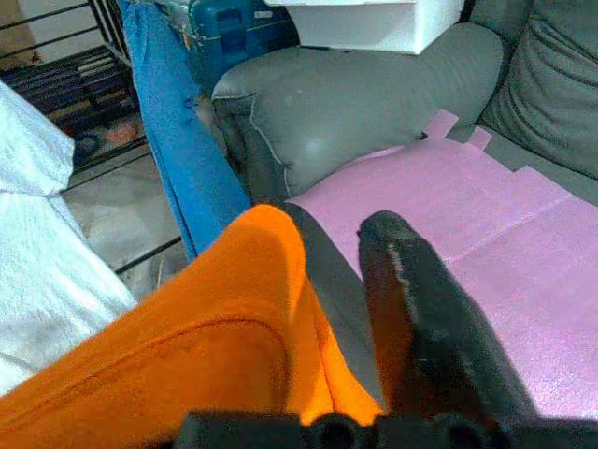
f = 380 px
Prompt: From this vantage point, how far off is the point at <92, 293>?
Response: 777 mm

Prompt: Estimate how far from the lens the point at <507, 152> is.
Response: 748 mm

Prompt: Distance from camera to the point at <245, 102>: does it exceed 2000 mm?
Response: No

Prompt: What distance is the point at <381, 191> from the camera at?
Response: 661 mm

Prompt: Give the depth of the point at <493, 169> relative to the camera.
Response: 694 mm

